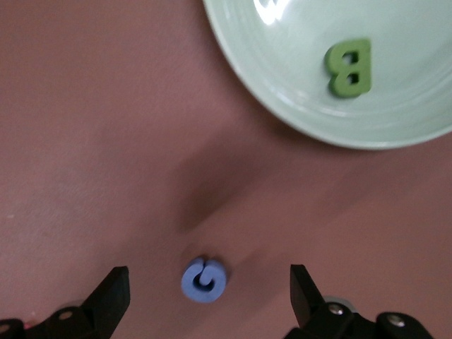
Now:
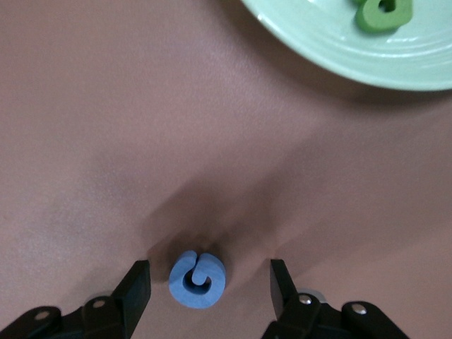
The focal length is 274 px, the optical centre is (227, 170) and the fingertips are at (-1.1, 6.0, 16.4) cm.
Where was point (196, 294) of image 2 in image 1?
[203, 292]
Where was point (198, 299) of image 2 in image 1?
[204, 295]
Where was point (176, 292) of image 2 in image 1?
[186, 290]
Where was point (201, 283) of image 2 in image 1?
[206, 283]
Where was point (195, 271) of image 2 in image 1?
[203, 274]
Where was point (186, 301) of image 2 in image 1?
[194, 297]
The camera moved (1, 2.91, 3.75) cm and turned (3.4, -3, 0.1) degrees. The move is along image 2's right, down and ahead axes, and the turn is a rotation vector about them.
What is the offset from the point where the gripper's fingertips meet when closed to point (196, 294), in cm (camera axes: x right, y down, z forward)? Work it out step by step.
In image 1: (203, 292)
Lens distortion: small
Corrected for the turn = (203, 292) rotated by (-3.4, 3, -0.1) degrees = (217, 312)
Parallax in x = 217 - 196 = 21 px
Pixels from centre = 217 - 227 = -10 px
Depth = (focal length * move right - pixels from centre * move ahead) / parallax = (274 * 1 - (-10) * 3.75) / 21 = (274 - (-37.5)) / 21 = 311.5 / 21 = 14.8 cm
Right of the camera = (x - centre x) * depth / focal length = (196 - 227) * 14.8 / 274 = -1.7 cm
Down from the camera = (y - centre y) * depth / focal length = (294 - 170) * 14.8 / 274 = 6.7 cm
Offset = (right, down, depth) - fingertips = (-1.7, 6.7, 14.8) - (-1.1, 6.0, 16.4) = (-0.6, 0.7, -1.6) cm
Between the fingers? yes
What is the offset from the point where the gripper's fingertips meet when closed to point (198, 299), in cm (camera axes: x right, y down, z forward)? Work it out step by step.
In image 1: (204, 295)
Lens distortion: small
Corrected for the turn = (204, 295) rotated by (-3.4, 3, -0.1) degrees = (218, 315)
Parallax in x = 218 - 198 = 20 px
Pixels from centre = 218 - 227 = -9 px
Depth = (focal length * move right - pixels from centre * move ahead) / parallax = (274 * 1 - (-9) * 3.75) / 20 = (274 - (-33.75)) / 20 = 307.75 / 20 = 15.4 cm
Right of the camera = (x - centre x) * depth / focal length = (198 - 227) * 15.4 / 274 = -1.6 cm
Down from the camera = (y - centre y) * depth / focal length = (299 - 170) * 15.4 / 274 = 7.3 cm
Offset = (right, down, depth) - fingertips = (-1.6, 7.3, 15.4) - (-1.1, 6.0, 16.4) = (-0.5, 1.3, -1.0) cm
Between the fingers? maybe
